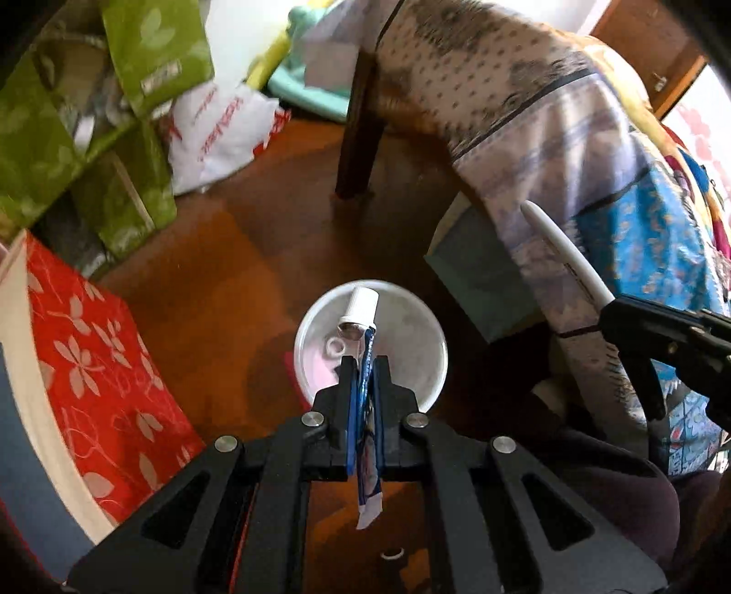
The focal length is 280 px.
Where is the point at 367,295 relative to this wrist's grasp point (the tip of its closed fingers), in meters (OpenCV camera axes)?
(0.001, -0.035, 0.015)

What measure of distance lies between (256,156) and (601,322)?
756mm

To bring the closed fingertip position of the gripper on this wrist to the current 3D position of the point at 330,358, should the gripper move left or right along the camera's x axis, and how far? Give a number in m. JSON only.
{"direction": "left", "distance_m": 0.060}

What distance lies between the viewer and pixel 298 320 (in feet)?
1.679

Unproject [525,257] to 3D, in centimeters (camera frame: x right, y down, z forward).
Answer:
(16.0, -3.8, 24.8)

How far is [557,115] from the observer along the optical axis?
0.158 metres

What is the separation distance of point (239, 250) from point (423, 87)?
1.500 feet

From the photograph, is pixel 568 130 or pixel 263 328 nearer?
pixel 568 130

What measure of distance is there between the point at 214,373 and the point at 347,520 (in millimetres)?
370

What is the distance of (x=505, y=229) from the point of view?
0.239m

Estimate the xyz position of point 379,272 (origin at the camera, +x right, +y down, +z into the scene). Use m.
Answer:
(0.027, -0.047, 0.577)

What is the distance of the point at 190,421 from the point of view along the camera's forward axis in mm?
401

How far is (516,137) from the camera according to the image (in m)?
0.188

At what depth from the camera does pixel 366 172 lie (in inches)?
21.20

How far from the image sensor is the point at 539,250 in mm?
233

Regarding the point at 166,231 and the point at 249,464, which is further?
the point at 166,231

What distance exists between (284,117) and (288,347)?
1.947 ft

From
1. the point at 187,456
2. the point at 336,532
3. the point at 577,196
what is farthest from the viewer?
the point at 336,532

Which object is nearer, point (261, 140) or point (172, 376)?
point (172, 376)

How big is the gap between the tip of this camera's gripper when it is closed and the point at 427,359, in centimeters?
25.0

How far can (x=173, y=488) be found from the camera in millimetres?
44

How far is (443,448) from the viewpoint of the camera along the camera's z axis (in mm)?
65

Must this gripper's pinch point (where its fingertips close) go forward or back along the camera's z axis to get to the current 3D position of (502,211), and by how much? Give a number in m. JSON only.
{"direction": "forward", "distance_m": 0.102}

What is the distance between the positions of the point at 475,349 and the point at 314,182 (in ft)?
1.735

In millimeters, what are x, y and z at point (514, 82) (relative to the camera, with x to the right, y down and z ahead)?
(135, -193, 173)

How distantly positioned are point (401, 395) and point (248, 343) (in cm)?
45.0

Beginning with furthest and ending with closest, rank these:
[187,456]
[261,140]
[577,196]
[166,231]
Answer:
[261,140], [166,231], [187,456], [577,196]
